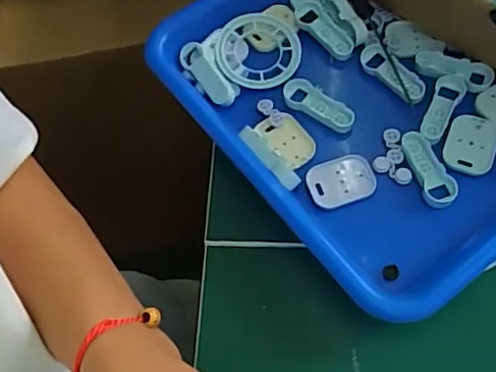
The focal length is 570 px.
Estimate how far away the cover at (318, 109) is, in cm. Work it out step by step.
Edges: (283, 87), (354, 123)
Physical size ≈ 5.2 cm
Size in pixels = sqrt((354 - 283)^2 + (123 - 87)^2) = 80 px
Distance from the camera = focal length * physical size / size in pixels = 570 * 5.2 / 80 = 37.0 cm
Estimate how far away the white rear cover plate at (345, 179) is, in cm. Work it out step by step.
Edges: (309, 193), (373, 172)
Physical size ≈ 4.1 cm
Size in pixels = sqrt((373 - 309)^2 + (193 - 172)^2) = 67 px
Distance from the camera = focal length * physical size / size in pixels = 570 * 4.1 / 67 = 34.9 cm
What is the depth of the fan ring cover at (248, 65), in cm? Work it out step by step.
Edges: (213, 51), (301, 51)
Physical size ≈ 6.2 cm
Size in pixels = 301 - 213 = 88 px
Distance from the camera = focal length * physical size / size in pixels = 570 * 6.2 / 88 = 40.2 cm
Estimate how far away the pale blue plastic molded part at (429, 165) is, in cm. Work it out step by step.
Edges: (413, 131), (446, 206)
Physical size ≈ 5.0 cm
Size in pixels = sqrt((446 - 413)^2 + (206 - 131)^2) = 82 px
Distance from the camera = focal length * physical size / size in pixels = 570 * 5.0 / 82 = 34.8 cm
